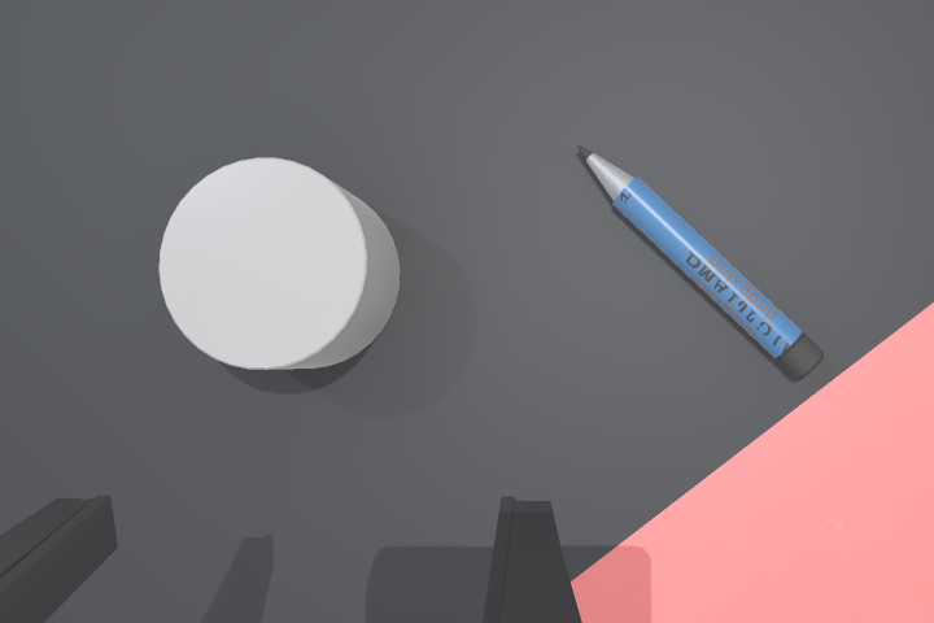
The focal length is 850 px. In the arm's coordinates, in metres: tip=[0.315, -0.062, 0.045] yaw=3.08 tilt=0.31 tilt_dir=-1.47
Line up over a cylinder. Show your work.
Cylinder: pixel (276, 268)
Where the gripper would land: (445, 447)
Offset right in the picture ~ -0.037 m
Offset up in the picture ~ 0.049 m
Picture right, in the arm's axes = (cos(yaw), sin(yaw)) = (cos(3.08), sin(3.08)) = (-0.998, 0.062)
Picture up, in the arm's axes = (-sin(yaw), cos(yaw)) = (-0.062, -0.998)
Move = offset right * picture right + offset up * picture up = -0.037 * (-0.998, 0.062) + 0.049 * (-0.062, -0.998) = (0.034, -0.051) m
Goal = tip + move = (0.315, -0.062) + (0.034, -0.051) = (0.349, -0.113) m
Length of the move = sqrt(0.034**2 + (-0.051)**2) = 0.061 m
Already lined up (within 0.02 m)? 0.061 >= 0.02, so no
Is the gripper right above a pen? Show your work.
Pen: pixel (707, 268)
Where the gripper would land: (445, 447)
Offset right in the picture ~ 0.075 m
Offset up in the picture ~ 0.051 m
Picture right, in the arm's axes = (cos(yaw), sin(yaw)) = (cos(3.08), sin(3.08)) = (-0.998, 0.062)
Picture up, in the arm's axes = (-sin(yaw), cos(yaw)) = (-0.062, -0.998)
Move = offset right * picture right + offset up * picture up = 0.075 * (-0.998, 0.062) + 0.051 * (-0.062, -0.998) = (-0.078, -0.046) m
Goal = tip + move = (0.315, -0.062) + (-0.078, -0.046) = (0.237, -0.108) m
Length of the move = sqrt((-0.078)**2 + (-0.046)**2) = 0.091 m
Lined up (within 0.02 m)? 0.091 >= 0.02, so no
